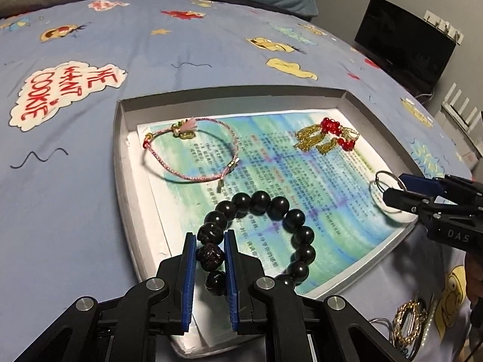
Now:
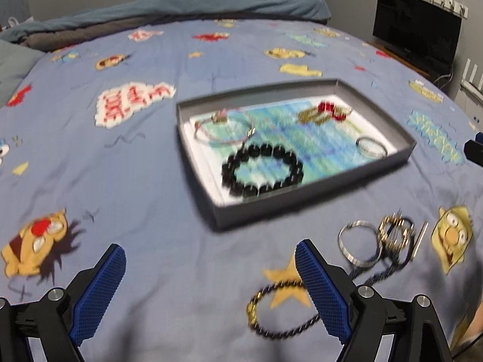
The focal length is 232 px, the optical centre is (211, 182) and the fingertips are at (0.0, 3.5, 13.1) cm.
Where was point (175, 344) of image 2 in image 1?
out of view
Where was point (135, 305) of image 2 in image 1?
out of view
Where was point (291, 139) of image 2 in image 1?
[291, 177]
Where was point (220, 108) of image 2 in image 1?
[186, 113]
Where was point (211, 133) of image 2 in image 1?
[169, 155]
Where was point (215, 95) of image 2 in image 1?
[180, 92]
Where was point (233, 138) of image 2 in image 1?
[203, 170]
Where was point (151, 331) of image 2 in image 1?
out of view
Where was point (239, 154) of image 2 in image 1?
[223, 210]
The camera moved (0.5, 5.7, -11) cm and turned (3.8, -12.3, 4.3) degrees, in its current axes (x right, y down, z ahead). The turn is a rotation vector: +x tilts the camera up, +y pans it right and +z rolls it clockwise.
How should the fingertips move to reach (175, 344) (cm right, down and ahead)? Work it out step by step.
In image 1: out of view, so can't triangulate
Depth by eye ≈ 13.6 cm
Right of the camera ≈ -2.6 cm
Down from the camera ≈ 11.6 cm
From the fingertips = (right, down, depth) − fingertips = (-2.6, 11.6, 13.6) − (0.0, 3.5, 13.1) = (-2.6, 8.1, 0.5) cm
Between the fingers? no
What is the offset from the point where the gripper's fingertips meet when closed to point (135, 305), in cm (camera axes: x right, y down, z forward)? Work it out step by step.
In image 1: out of view, so can't triangulate
Depth by eye ≈ 15.3 cm
Right of the camera ≈ -5.8 cm
Down from the camera ≈ 9.4 cm
From the fingertips = (right, down, depth) − fingertips = (-5.8, 9.4, 15.3) − (0.0, 3.5, 13.1) = (-5.8, 5.9, 2.2) cm
Between the fingers? no
